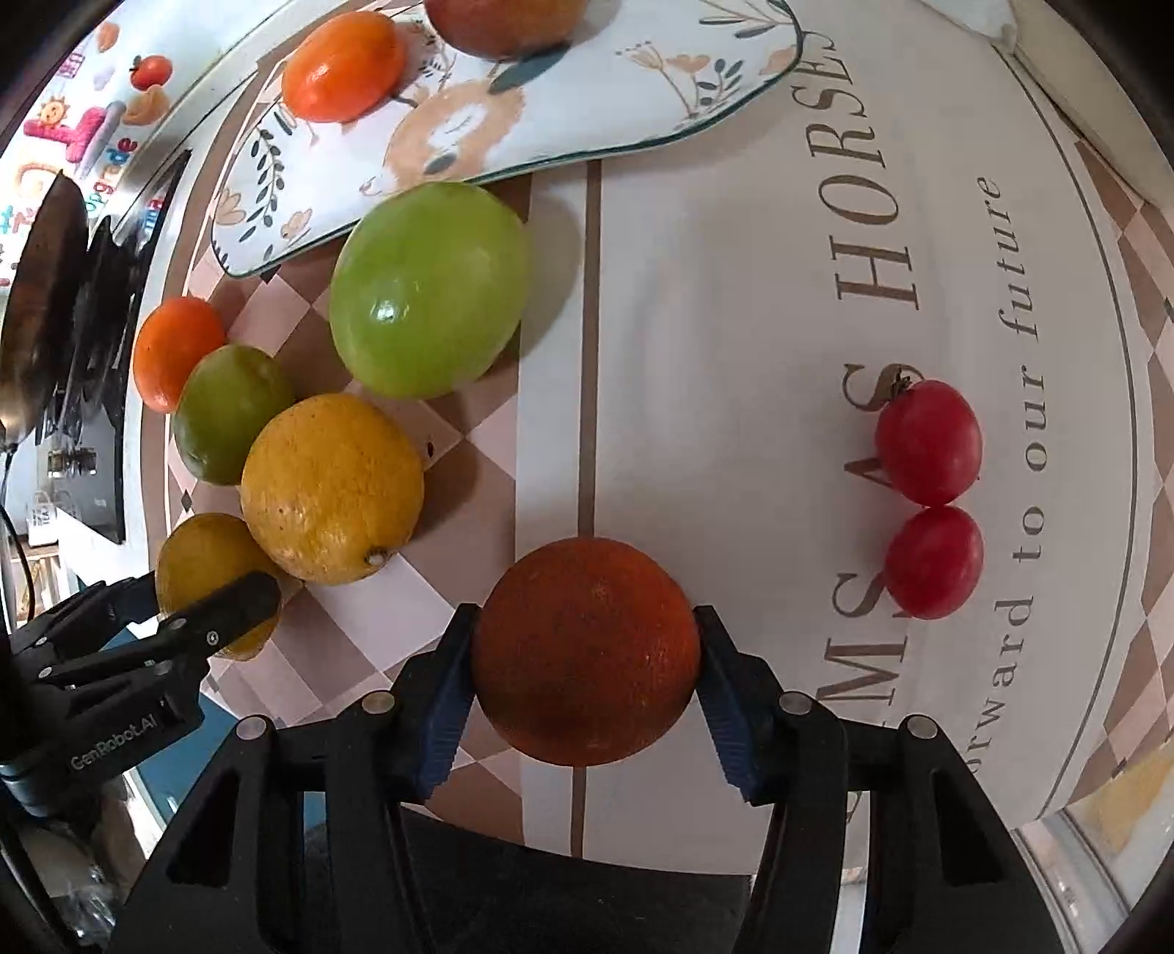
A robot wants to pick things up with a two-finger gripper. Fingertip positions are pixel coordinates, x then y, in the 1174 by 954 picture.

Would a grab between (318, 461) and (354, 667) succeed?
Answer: No

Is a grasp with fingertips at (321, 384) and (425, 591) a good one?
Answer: Yes

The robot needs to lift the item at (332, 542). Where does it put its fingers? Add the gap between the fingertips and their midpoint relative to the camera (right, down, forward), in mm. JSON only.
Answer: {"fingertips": [[343, 376], [368, 598]], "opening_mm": 69, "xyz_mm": [-71, -4, 125]}

